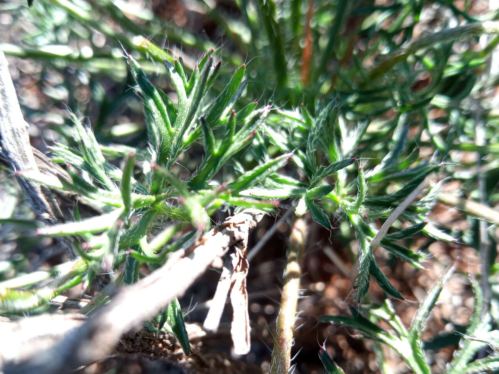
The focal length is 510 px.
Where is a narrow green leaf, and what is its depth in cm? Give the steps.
Location: (428, 306)
Edges: (410, 339), (452, 267)
Apparent size = √((452 - 410)² + (339 - 267)²) = 83 px
True size ≈ 1.5 cm
Depth = focal length × true size / apparent size = 510 × 1.5 / 83 = 9.2 cm
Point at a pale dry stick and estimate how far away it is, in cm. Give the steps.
Location: (398, 212)
Edges: (371, 246), (428, 177)
Apparent size = √((428 - 371)² + (246 - 177)²) = 89 px
True size ≈ 1.6 cm
Depth = focal length × true size / apparent size = 510 × 1.6 / 89 = 9.2 cm
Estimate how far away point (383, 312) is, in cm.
10.1
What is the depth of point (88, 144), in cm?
8.0
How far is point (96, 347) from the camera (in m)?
0.054
